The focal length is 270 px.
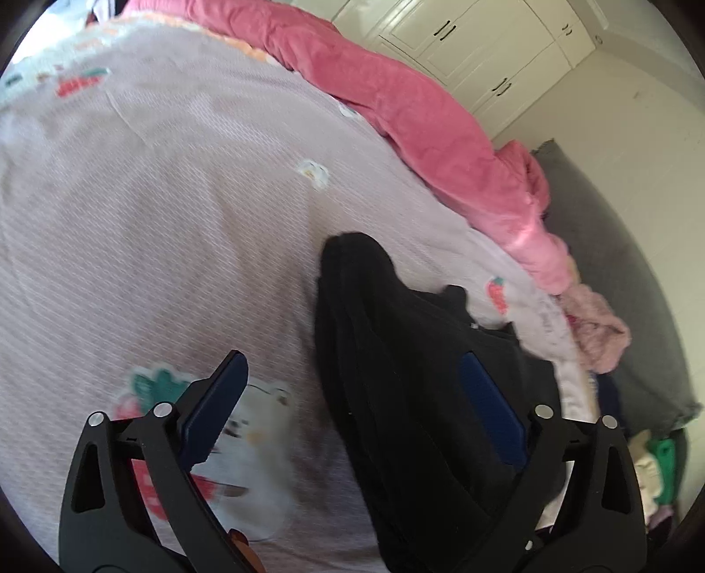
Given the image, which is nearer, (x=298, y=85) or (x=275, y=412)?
(x=275, y=412)

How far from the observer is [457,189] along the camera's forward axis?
399 millimetres

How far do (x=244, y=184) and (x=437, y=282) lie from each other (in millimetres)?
207

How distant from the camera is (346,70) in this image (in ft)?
1.231

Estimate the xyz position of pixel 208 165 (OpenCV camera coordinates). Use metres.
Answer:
(-0.102, -0.082, 0.160)

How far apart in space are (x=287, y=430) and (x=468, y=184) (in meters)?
0.428

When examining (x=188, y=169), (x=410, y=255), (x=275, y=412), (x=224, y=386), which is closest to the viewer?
(x=224, y=386)

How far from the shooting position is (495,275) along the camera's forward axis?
39.1 cm

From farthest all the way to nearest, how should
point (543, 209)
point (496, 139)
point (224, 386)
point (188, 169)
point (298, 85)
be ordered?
point (496, 139), point (543, 209), point (298, 85), point (188, 169), point (224, 386)

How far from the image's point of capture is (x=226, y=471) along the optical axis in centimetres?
9.0

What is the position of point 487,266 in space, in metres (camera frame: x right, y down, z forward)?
(0.212, -0.022, 0.391)

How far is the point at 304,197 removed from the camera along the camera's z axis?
0.677 ft

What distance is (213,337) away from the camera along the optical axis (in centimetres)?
12.0

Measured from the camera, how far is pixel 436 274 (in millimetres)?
281

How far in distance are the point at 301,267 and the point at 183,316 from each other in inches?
3.33

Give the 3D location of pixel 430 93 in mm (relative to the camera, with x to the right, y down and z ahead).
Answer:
(138, -333, 385)

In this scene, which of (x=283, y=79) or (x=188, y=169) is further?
(x=283, y=79)

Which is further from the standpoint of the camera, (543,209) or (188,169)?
(543,209)

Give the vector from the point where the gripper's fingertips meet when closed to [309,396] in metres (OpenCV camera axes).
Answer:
(-0.024, 0.029, 0.008)

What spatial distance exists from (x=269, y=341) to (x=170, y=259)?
0.231ft

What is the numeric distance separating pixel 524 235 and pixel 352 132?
36.4 cm

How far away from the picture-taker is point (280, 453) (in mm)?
111

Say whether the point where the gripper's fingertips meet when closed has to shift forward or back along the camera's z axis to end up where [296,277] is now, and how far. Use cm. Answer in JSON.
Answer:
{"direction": "forward", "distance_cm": 4.2}

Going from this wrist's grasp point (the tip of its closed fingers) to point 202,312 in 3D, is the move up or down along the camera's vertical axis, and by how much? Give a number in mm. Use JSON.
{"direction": "up", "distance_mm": 19}

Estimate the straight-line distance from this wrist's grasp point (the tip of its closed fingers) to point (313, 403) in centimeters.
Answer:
4.0

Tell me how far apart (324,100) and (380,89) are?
13.3 cm

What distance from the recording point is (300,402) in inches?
5.26
